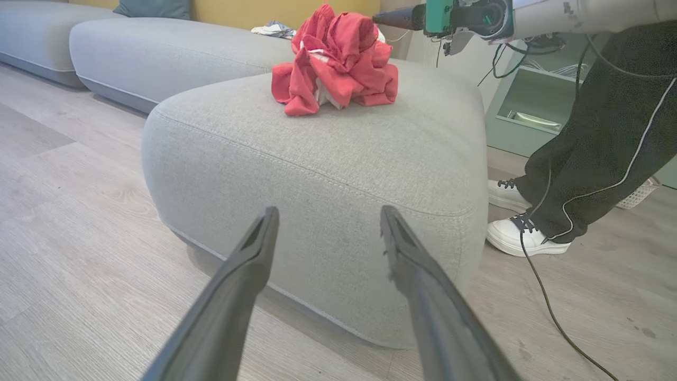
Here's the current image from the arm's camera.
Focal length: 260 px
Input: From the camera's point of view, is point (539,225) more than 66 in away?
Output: no
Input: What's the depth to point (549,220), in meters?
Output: 0.683 m
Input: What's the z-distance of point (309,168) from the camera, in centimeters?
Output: 31.4 cm
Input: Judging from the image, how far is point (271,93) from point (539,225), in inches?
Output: 30.4 in
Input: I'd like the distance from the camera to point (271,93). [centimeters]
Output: 44.0 cm
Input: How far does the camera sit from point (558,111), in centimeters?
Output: 131.3 cm
